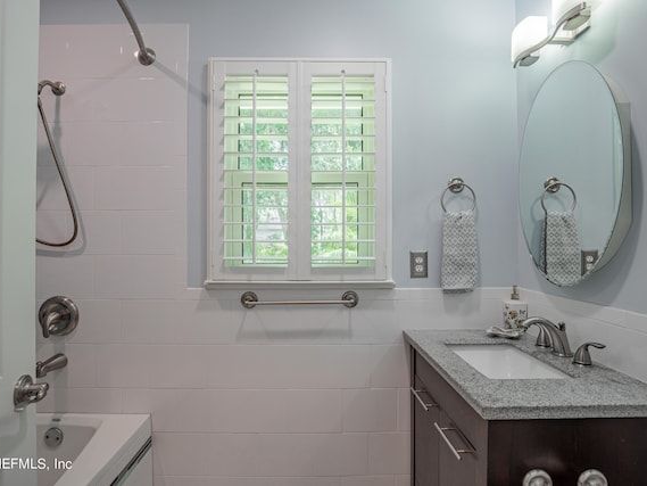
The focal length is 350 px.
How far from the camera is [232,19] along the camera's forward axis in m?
1.53

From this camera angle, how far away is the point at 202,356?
151 centimetres

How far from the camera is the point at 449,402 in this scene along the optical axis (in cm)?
108

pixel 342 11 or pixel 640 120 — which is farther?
pixel 342 11

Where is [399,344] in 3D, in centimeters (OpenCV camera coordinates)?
(33, 44, 155)

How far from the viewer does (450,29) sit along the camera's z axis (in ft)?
5.16

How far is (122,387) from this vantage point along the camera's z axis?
4.89 feet

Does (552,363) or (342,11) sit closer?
(552,363)

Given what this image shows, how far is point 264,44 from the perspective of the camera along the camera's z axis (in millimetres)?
1535

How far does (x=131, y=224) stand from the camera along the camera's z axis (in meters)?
1.50

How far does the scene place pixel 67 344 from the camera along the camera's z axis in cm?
148

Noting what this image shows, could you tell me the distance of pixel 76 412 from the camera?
148 cm

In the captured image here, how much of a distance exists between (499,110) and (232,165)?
3.93ft

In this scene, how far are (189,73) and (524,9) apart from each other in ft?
4.77

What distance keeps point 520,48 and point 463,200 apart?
23.8 inches

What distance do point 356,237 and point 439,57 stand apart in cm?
86

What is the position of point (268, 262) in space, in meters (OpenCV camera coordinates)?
(-0.23, 0.08, 1.50)

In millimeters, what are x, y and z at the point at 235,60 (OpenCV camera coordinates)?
(-372, -770, 1488)

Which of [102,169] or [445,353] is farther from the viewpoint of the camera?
[102,169]

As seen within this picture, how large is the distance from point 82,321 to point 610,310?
6.39ft

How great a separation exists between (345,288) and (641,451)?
98 cm
